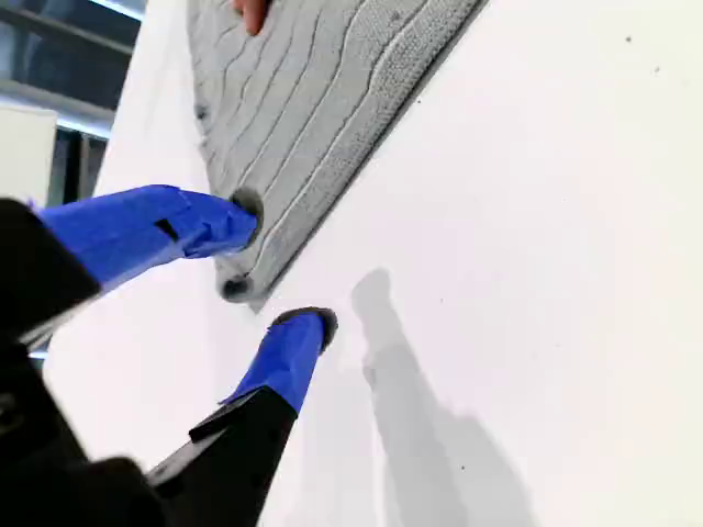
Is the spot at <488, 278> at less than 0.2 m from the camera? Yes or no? Yes
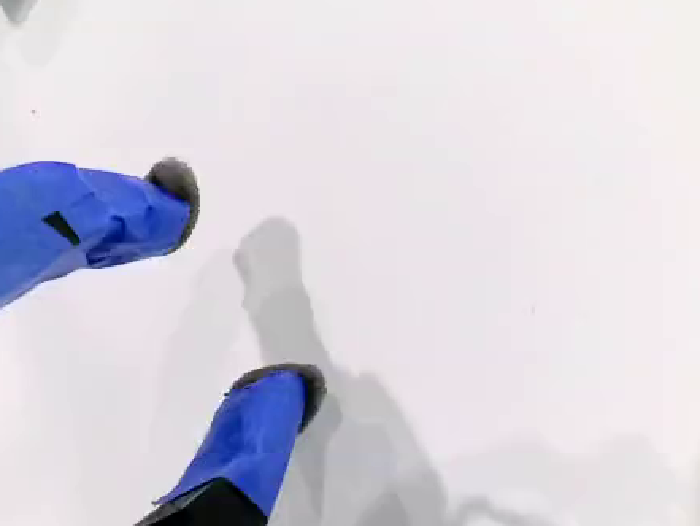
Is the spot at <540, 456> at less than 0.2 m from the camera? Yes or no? Yes
